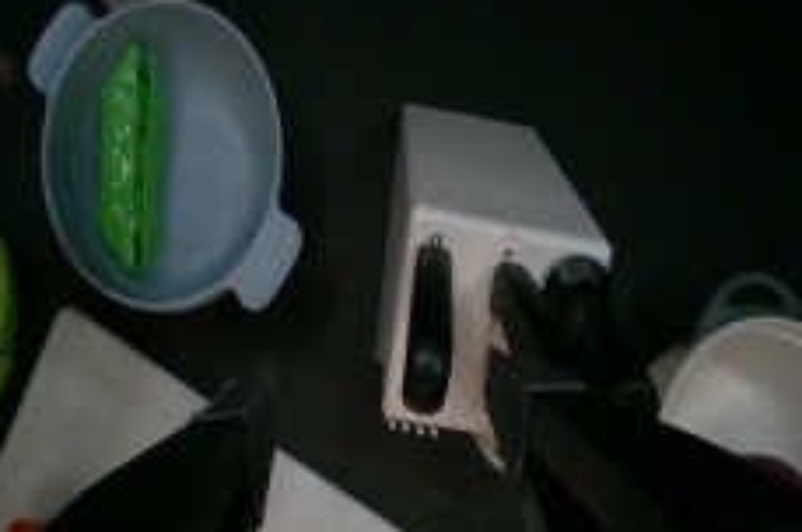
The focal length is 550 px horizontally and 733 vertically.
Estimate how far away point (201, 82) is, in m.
0.32
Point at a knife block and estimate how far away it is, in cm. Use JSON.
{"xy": [488, 271], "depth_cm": 19.5}
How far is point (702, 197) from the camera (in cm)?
33.3
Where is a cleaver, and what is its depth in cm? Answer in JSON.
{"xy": [429, 327], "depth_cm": 15.4}
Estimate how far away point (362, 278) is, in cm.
32.9
